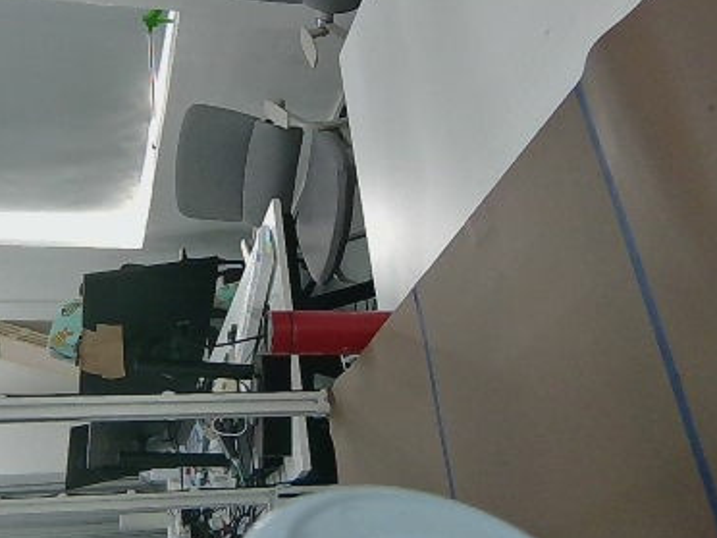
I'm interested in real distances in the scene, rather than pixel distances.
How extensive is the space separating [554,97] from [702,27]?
0.381 meters

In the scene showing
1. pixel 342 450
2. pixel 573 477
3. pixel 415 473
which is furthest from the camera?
pixel 342 450

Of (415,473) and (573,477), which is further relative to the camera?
(415,473)

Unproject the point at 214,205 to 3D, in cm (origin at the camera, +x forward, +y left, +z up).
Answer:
(318.3, 51.8, 22.9)

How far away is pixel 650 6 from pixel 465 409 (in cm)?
46.6

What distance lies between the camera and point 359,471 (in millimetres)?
1284

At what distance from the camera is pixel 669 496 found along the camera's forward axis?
651mm

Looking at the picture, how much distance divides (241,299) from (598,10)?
1752 mm

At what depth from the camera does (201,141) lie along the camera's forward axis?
3051 millimetres

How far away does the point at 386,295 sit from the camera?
4.853 ft

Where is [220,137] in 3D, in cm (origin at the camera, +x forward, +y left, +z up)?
(306.8, 48.1, 45.7)

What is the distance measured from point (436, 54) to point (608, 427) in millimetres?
720

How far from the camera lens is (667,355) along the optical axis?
2.133ft

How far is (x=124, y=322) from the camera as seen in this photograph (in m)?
2.149

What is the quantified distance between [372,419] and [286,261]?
0.991 meters

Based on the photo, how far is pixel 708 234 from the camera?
607 mm

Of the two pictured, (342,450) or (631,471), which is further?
(342,450)

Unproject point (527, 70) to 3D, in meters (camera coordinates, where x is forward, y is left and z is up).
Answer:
(1.042, -0.197, 0.232)

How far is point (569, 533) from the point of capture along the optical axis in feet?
2.535

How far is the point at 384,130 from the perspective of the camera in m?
1.497

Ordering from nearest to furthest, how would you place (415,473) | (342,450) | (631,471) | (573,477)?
(631,471), (573,477), (415,473), (342,450)

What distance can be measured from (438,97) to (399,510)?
3.490 ft

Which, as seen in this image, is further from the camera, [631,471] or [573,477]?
[573,477]
